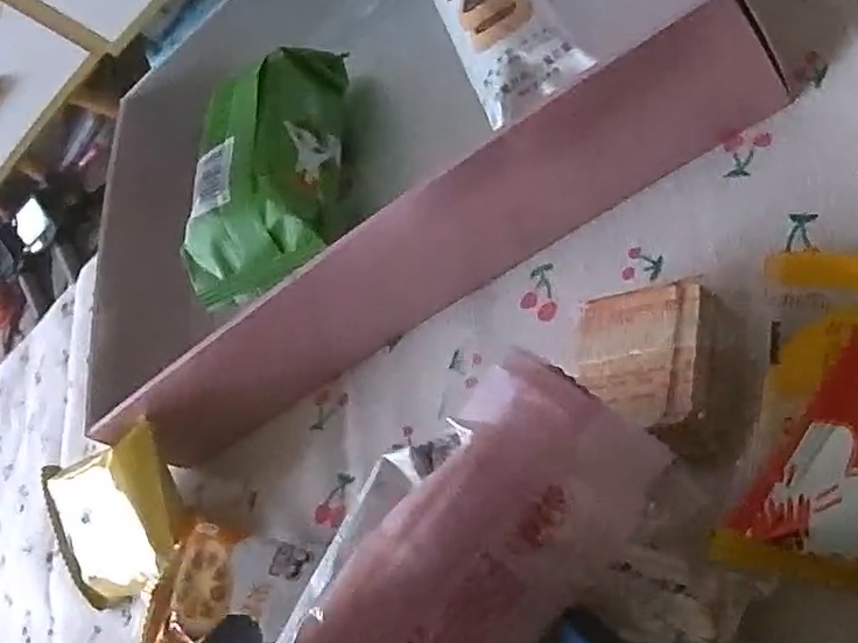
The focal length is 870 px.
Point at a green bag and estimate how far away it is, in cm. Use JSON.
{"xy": [265, 167], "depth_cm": 27.4}
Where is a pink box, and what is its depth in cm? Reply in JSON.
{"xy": [526, 203], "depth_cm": 22.8}
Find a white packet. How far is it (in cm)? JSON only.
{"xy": [501, 15], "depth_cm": 24.7}
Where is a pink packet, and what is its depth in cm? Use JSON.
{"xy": [465, 585], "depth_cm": 12.6}
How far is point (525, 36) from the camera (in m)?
0.238
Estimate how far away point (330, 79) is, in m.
0.320
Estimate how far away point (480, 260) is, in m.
0.246
